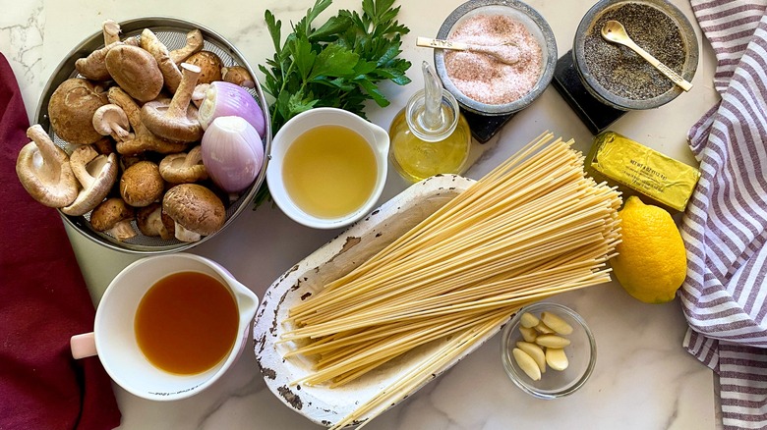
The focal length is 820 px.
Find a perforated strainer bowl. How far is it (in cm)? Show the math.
Location: (173, 42)
Endpoints: (153, 252), (155, 17)
Span in the image = √((155 − 153)² + (252 − 17)²) = 235 px
Actual span ≈ 16.9 cm
Depth = focal length × actual span / span in the image = 820 × 16.9 / 235 = 59.0 cm
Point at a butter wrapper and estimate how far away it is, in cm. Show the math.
Location: (641, 171)
Endpoints: (590, 150), (691, 192)
Span in the image = √((691 − 590)² + (192 − 150)²) = 109 px
Actual span ≈ 8.3 cm
Depth = focal length × actual span / span in the image = 820 × 8.3 / 109 = 62.4 cm
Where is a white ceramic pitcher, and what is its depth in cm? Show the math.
Location: (124, 334)
Endpoints: (75, 357), (242, 285)
Span in the image = √((242 − 75)² + (357 − 285)²) = 182 px
Actual span ≈ 12.8 cm
Depth = focal length × actual span / span in the image = 820 × 12.8 / 182 = 57.7 cm
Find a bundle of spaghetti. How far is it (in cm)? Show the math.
Location: (465, 266)
Endpoints: (288, 354), (607, 187)
Span in the image = √((607 − 288)² + (354 − 187)²) = 360 px
Actual span ≈ 25.3 cm
Depth = focal length × actual span / span in the image = 820 × 25.3 / 360 = 57.6 cm
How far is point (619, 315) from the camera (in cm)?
64.9
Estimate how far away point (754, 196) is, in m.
0.635
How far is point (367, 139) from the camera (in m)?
0.605
